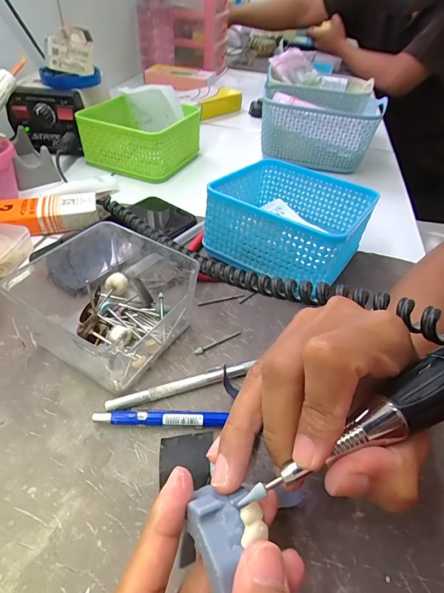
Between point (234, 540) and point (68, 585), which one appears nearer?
point (234, 540)

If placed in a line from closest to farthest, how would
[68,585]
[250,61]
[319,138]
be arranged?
[68,585] < [319,138] < [250,61]

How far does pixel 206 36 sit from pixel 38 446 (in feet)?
3.16

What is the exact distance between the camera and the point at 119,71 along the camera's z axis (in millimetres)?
887

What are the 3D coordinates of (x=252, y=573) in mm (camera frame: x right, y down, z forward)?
(10, 91, 114)

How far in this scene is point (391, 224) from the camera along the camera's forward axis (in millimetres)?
419

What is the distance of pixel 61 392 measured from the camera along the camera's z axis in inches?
9.19

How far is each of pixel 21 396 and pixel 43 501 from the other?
0.236ft

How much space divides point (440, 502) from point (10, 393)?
27.5 cm

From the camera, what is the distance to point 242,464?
13.8cm

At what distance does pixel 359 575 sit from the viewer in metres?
0.17

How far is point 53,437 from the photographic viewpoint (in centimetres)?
21.2

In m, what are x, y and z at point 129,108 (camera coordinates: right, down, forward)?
(-0.140, -0.284, 0.523)

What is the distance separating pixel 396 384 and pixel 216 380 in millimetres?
123

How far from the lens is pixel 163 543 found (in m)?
0.12

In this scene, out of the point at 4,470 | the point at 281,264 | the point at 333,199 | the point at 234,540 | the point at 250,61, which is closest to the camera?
the point at 234,540

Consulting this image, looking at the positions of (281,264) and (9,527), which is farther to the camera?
(281,264)

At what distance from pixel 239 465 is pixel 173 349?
0.14 m

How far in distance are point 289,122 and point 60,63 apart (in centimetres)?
30.6

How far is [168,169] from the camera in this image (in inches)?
18.04

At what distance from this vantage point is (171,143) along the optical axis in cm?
44.3

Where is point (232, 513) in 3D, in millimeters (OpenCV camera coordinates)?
(4, 83, 132)

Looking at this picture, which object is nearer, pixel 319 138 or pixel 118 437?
pixel 118 437
